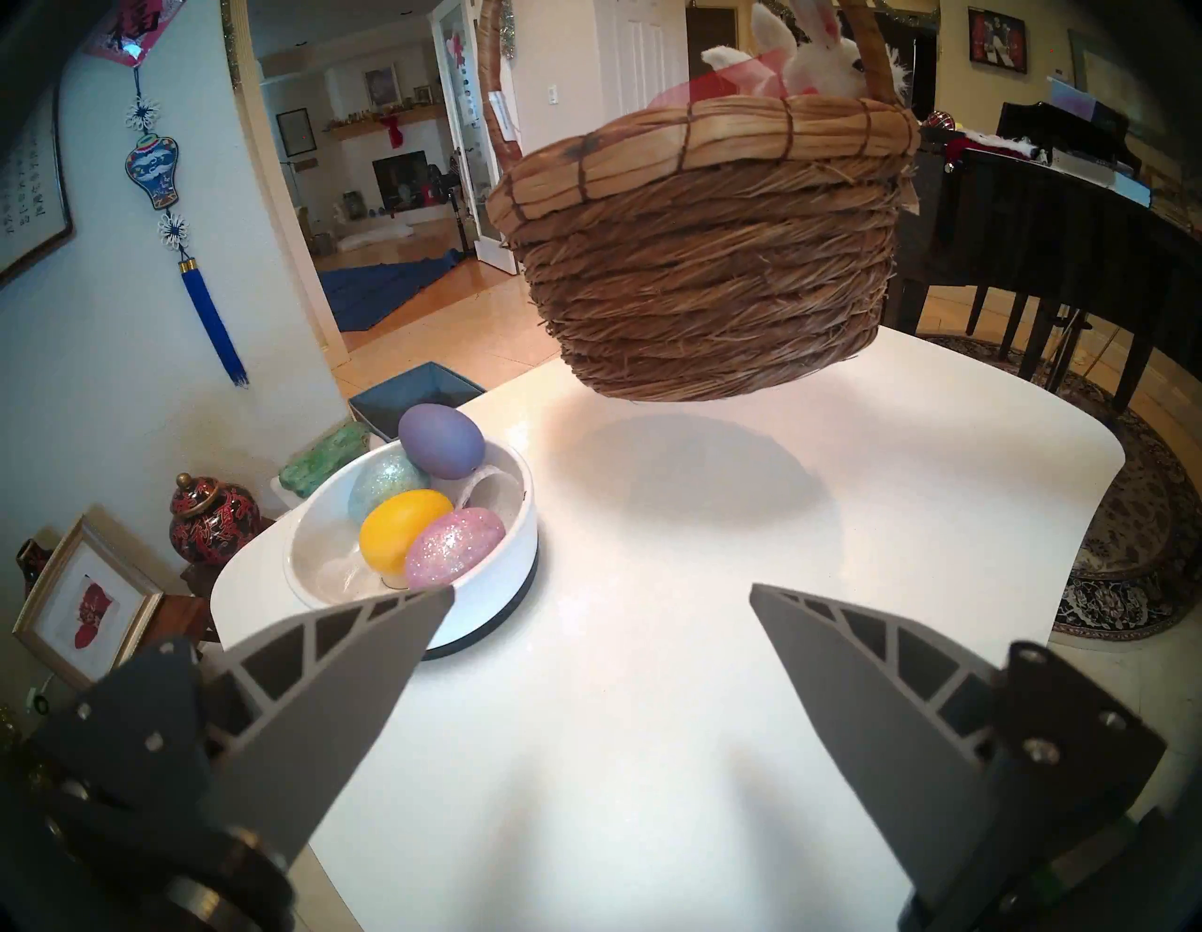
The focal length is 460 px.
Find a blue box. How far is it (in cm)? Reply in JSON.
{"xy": [432, 383], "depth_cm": 160.0}
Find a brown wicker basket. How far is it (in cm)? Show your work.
Pixel: (703, 247)
Opposite edges: (685, 107), (764, 387)
Apparent size = sqrt((764 - 685)^2 + (387 - 107)^2) = 291 px
Physical size ≈ 11.8 cm
Distance from the camera = focal length * physical size / apparent size = 460 * 11.8 / 291 = 18.7 cm
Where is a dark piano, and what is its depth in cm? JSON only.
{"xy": [1012, 224], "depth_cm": 81.7}
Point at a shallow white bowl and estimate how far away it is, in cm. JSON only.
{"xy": [327, 574], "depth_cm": 24.4}
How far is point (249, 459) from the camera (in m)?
1.161
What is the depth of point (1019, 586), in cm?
21.9
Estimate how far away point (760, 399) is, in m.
0.388
